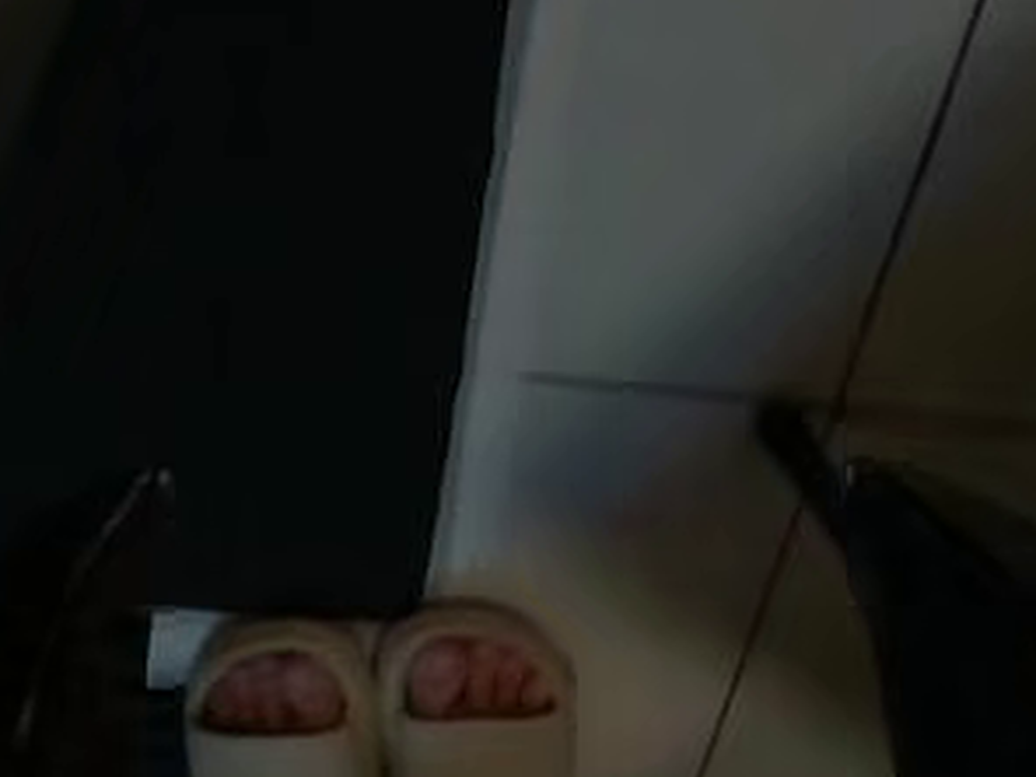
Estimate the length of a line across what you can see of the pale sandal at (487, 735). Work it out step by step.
Real span: about 9.2 cm
Edges: (386, 735), (572, 735)
Span in the image = 572 - 386 = 186 px
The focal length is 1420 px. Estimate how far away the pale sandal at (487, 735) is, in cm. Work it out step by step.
Depth = focal length * real span / span in the image = 1420 * 9.2 / 186 = 70.2 cm
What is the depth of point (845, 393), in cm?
64.1
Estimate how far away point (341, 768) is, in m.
0.695
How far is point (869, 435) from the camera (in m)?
0.653
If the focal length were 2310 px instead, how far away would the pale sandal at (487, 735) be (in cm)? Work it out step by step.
Depth = focal length * real span / span in the image = 2310 * 9.2 / 186 = 114.3 cm
